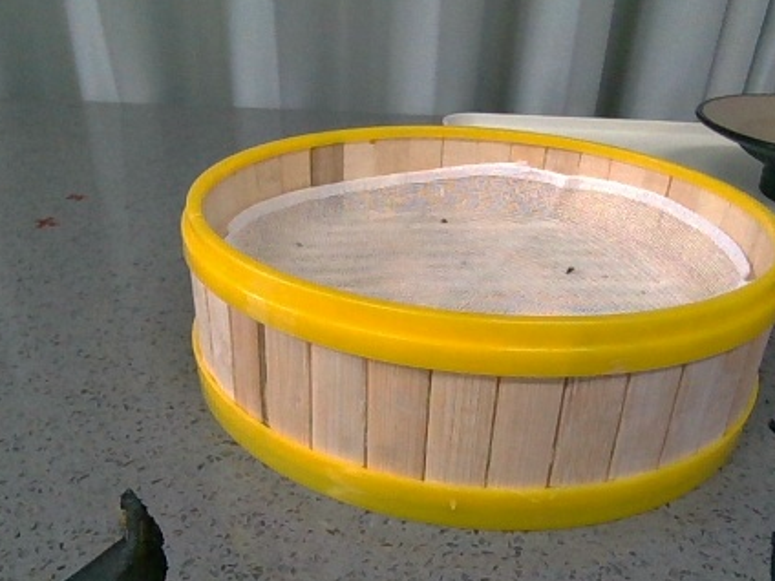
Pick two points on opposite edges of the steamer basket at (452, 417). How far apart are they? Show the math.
Physical size ≈ 17.6 cm
Edge pixels: (197, 308), (762, 348)
Size in the image = sqrt((762 - 197)^2 + (348 - 308)^2) = 566 px
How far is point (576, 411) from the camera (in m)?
0.19
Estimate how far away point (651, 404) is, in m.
0.20
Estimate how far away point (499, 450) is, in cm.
20.0
